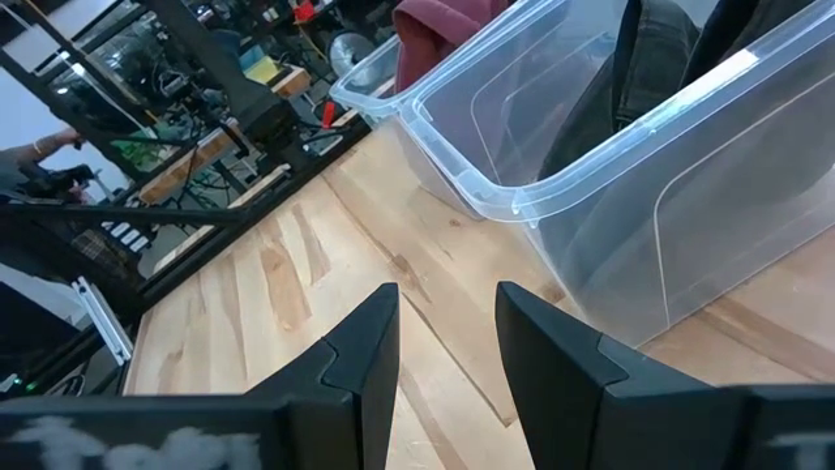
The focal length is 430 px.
Prompt: Which side of the fingers is the bin at column 694, row 197 on, and how far over (centimetres)?
Response: 11.5 right

Prompt: If the gripper moves 12 cm in the direction it points, is it still short of the bin at column 694, row 197, or not?
Response: No.

